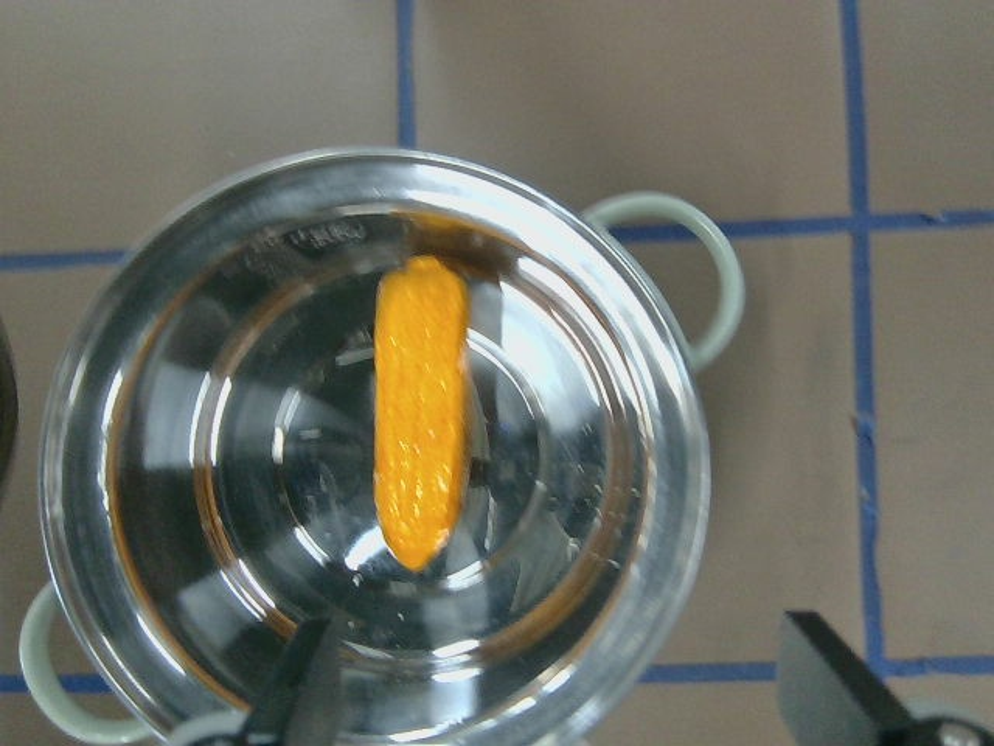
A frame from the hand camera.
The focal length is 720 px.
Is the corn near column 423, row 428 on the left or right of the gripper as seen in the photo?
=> left
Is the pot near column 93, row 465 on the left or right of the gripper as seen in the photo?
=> left
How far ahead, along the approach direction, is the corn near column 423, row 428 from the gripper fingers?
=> ~7.1 inches
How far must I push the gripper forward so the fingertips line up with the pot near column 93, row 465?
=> ~5.7 inches
